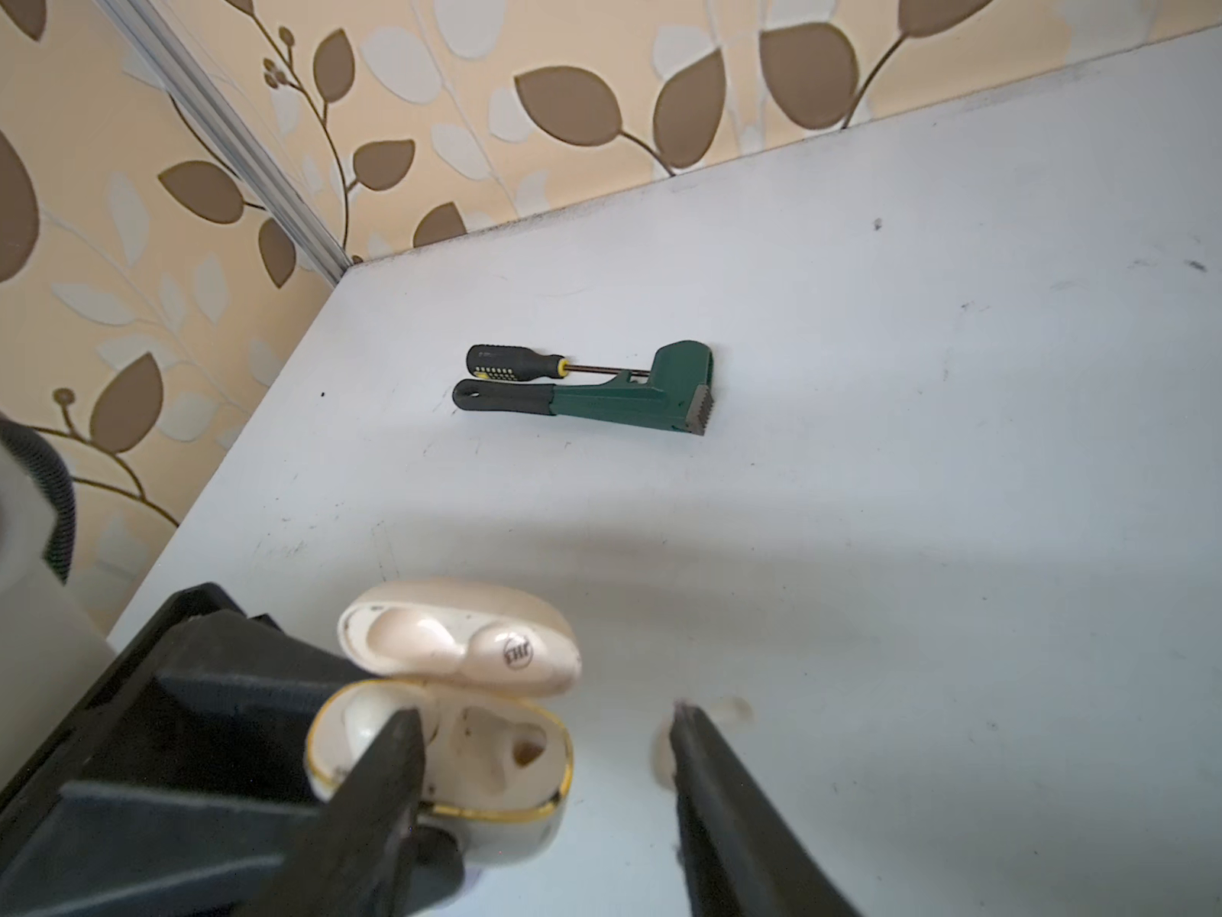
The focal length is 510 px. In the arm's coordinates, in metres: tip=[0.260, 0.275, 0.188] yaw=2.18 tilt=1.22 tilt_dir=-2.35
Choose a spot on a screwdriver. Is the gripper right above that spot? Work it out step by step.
Screwdriver: at (509, 364)
Spot straight below the gripper: (570, 757)
Error right in the image ≈ -0.101 m
Error up in the image ≈ 0.302 m
Image right, in the arm's axes = (cos(yaw), sin(yaw)) = (cos(2.18), sin(2.18)) = (-0.572, 0.820)
Image up, in the arm's axes = (-sin(yaw), cos(yaw)) = (-0.820, -0.572)
Move = error right * image right + error up * image up = -0.101 * (-0.572, 0.820) + 0.302 * (-0.820, -0.572) = (-0.190, -0.256) m
New position = tip + move = (0.260, 0.275) + (-0.190, -0.256) = (0.070, 0.019) m
Length of the move = sqrt((-0.190)^2 + (-0.256)^2) = 0.319 m
Lined up (within 0.02 m)? 0.319 >= 0.02, so no
